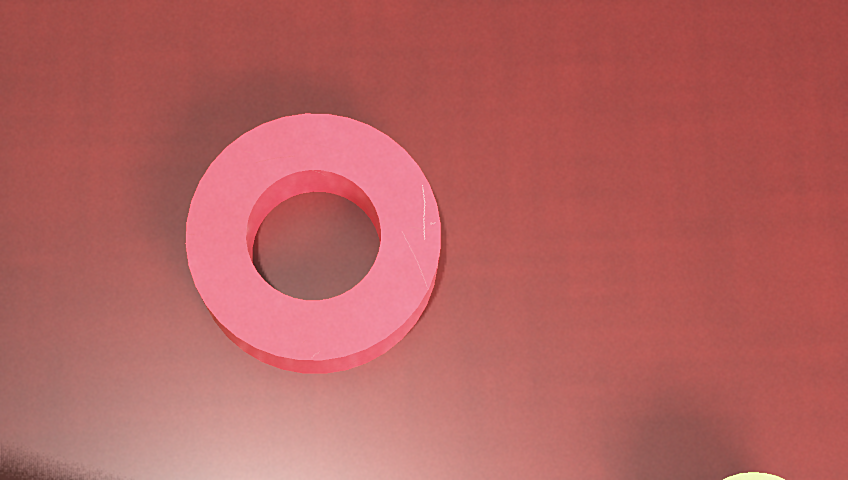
What depth would a depth sensor at the camera report for the spot at column 233, row 172? -> about 385 mm
How far apart are the spot at column 706, row 317 and the spot at column 732, row 183 in real space, point to point? -> about 36 mm
Tell me the distance between the spot at column 246, row 224 and the spot at column 650, row 268. -> about 101 mm
What's the 3D distance the spot at column 505, row 313 to the spot at column 233, row 172? -> about 75 mm
Camera distance of the spot at column 732, row 183? -> about 407 mm
